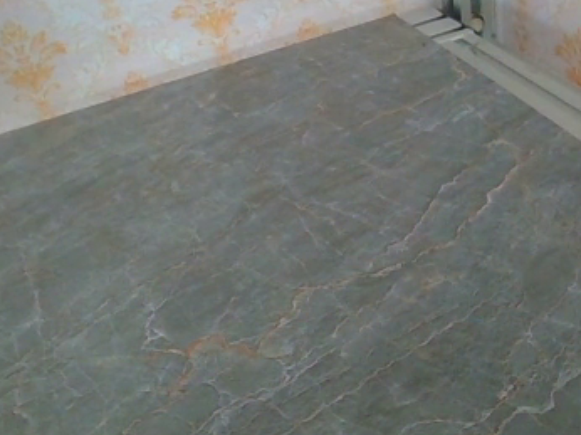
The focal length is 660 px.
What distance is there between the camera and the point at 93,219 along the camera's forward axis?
35.5 cm

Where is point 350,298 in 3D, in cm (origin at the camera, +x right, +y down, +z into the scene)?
(2.4, 3.2, 27.4)

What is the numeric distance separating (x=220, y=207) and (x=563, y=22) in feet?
0.957

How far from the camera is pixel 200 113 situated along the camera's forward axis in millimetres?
430

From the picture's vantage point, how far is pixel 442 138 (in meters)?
0.352

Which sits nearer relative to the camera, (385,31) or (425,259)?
(425,259)

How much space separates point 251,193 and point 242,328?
0.305 feet

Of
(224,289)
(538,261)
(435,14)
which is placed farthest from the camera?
(435,14)

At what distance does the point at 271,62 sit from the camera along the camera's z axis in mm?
473

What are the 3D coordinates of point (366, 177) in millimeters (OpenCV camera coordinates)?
(39, -21, 339)

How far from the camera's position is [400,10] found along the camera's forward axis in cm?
53.9

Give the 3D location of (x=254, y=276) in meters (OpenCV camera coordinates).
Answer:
(-0.016, 0.025, 0.295)

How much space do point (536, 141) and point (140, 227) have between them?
0.209 metres

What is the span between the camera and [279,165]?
1.191 feet

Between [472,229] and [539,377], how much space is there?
8.1cm

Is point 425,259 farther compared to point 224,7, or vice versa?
point 224,7

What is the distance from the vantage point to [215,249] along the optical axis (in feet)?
1.035

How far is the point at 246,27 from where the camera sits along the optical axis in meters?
0.508

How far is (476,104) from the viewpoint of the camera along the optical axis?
375 mm

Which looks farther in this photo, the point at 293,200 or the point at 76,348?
the point at 293,200

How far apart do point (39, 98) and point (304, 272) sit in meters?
0.300

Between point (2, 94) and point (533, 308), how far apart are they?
1.311 feet

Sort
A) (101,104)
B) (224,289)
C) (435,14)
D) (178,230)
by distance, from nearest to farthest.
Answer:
1. (224,289)
2. (178,230)
3. (101,104)
4. (435,14)
